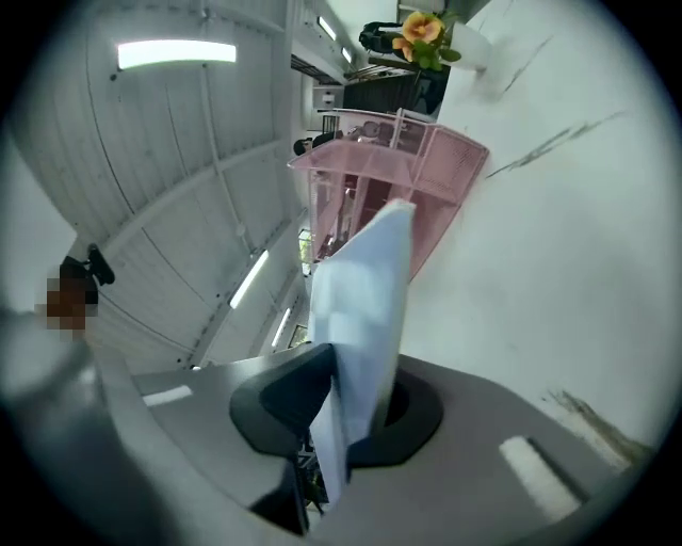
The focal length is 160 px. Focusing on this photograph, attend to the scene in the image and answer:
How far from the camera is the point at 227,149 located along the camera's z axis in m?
1.621

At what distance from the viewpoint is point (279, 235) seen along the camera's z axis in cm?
354.5

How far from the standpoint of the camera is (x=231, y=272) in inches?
98.07

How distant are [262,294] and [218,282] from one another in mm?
1533

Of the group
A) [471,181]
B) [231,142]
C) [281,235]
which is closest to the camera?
[471,181]

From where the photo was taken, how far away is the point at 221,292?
2.314 metres

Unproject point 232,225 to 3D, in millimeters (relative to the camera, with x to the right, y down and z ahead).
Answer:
(-1727, -671, 2241)

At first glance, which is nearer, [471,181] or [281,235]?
[471,181]

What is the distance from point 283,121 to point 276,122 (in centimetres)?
14.0

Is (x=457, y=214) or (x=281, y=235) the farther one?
(x=281, y=235)

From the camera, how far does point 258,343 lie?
370.5cm

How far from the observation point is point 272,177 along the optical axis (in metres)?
2.833

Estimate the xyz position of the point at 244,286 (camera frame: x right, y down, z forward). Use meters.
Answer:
(-1.571, 0.296, 2.376)

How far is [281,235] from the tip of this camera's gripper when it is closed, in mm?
3811

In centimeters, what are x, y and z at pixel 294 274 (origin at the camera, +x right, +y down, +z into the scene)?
(-147.0, 20.6, 490.6)

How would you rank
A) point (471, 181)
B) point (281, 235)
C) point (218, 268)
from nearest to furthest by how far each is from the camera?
point (471, 181), point (218, 268), point (281, 235)

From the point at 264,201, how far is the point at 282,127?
1.435 meters

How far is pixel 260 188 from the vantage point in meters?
2.605

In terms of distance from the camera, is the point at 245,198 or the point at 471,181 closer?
the point at 471,181

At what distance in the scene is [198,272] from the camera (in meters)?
1.795

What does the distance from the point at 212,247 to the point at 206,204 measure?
0.629 m

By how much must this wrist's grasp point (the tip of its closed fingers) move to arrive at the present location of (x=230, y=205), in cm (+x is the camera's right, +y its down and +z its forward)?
(-163.3, -97.7, 192.2)

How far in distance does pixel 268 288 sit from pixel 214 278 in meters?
1.827

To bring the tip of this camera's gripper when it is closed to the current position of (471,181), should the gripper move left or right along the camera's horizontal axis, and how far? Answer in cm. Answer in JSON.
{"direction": "right", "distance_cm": 20.5}

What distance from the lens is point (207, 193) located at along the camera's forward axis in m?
1.597

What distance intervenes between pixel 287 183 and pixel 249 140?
4.081ft
